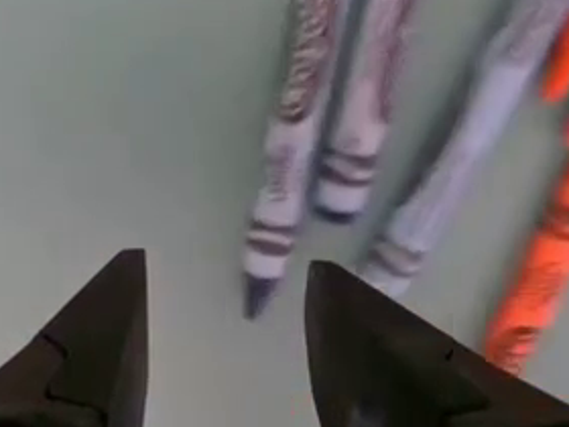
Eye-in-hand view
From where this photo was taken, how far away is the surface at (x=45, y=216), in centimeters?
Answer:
11.0 cm.
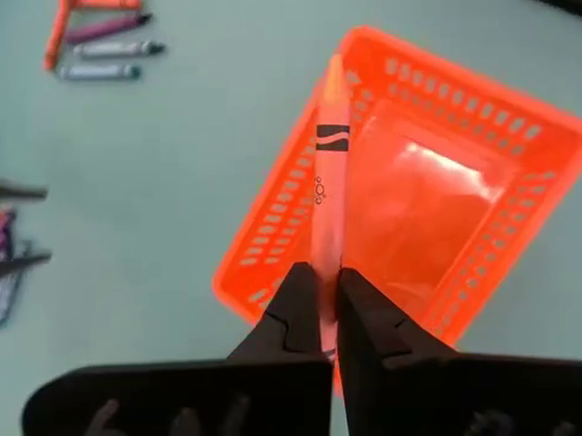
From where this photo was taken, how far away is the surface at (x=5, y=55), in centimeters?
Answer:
38.2 cm.
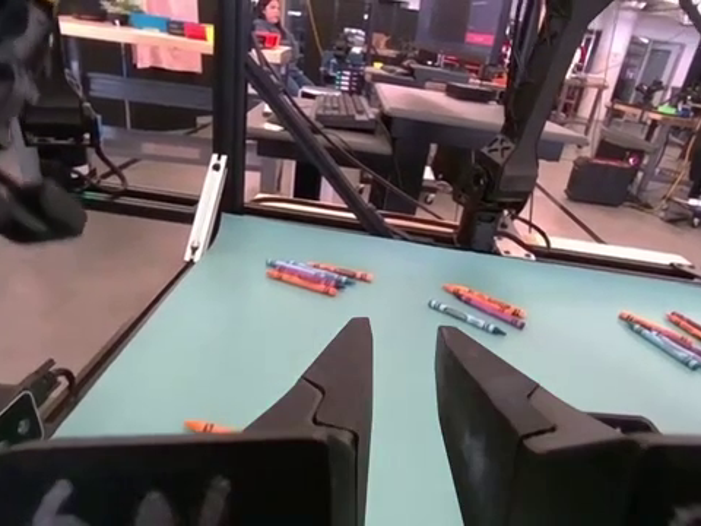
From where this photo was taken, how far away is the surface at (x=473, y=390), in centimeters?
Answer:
8.0 cm.
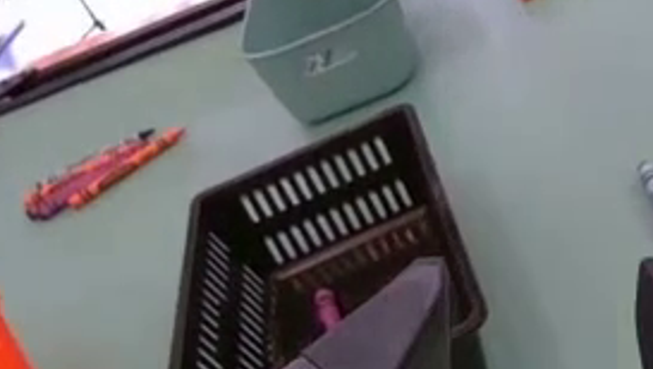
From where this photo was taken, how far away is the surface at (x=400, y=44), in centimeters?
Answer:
47.5 cm.
